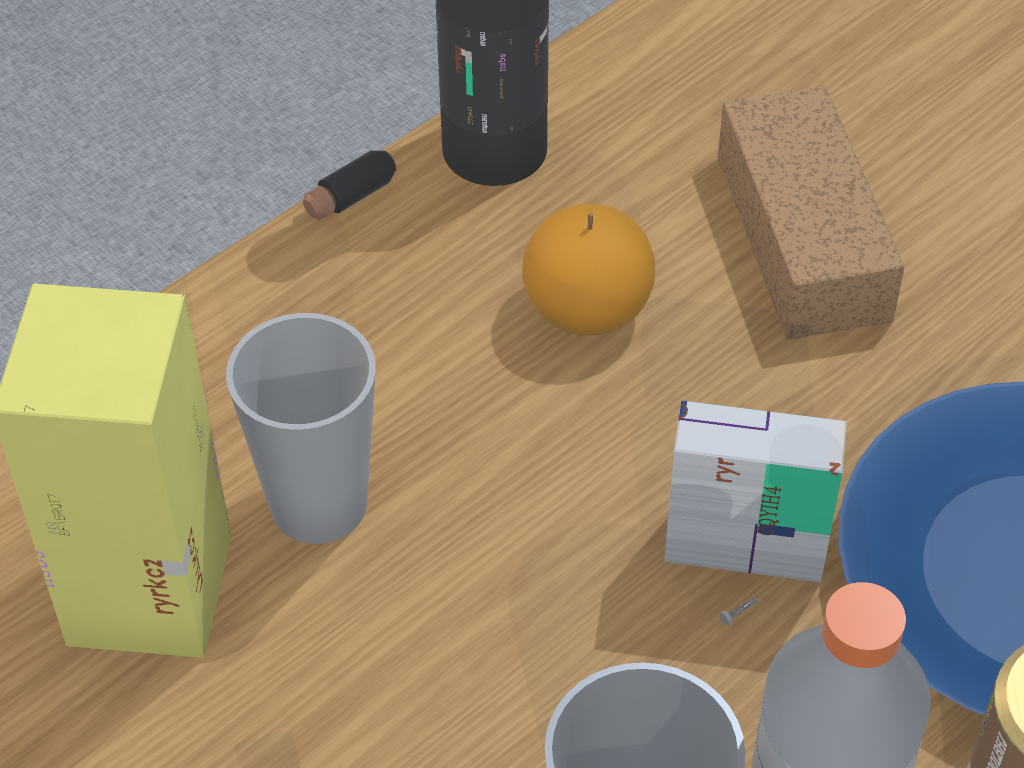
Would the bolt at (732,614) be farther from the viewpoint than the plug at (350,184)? Nope
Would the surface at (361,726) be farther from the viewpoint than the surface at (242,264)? Nope
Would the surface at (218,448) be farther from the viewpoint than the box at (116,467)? Yep
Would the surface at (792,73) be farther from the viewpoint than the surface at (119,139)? Nope
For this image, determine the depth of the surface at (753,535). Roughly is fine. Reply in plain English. Maybe 40 in.
